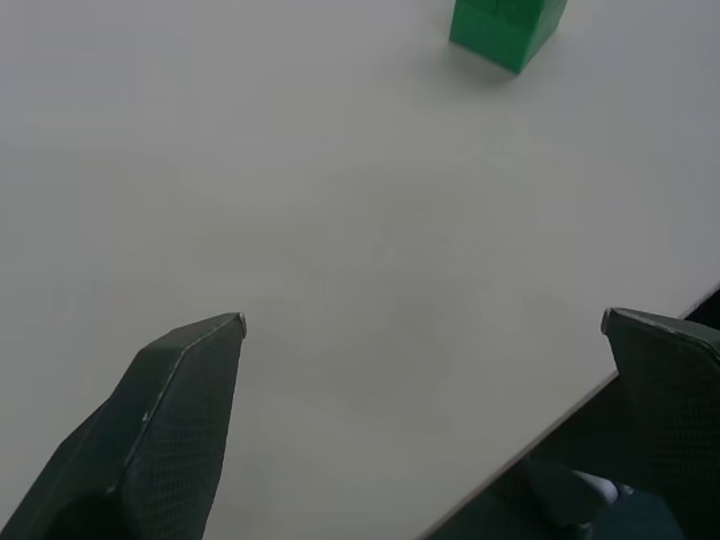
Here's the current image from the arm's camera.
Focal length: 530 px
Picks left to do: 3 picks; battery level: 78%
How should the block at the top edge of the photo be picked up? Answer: By two opposite sides, gently
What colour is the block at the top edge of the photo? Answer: Green
what depth is the green cube at 514,4 at
No need to be exact. Answer: around 0.16 m
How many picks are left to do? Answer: There are 3 picks left to do.
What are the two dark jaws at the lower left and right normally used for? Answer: Gripping and holding objects
What's farther from the viewpoint: the spot at 531,91 or the spot at 235,377? Answer: the spot at 531,91
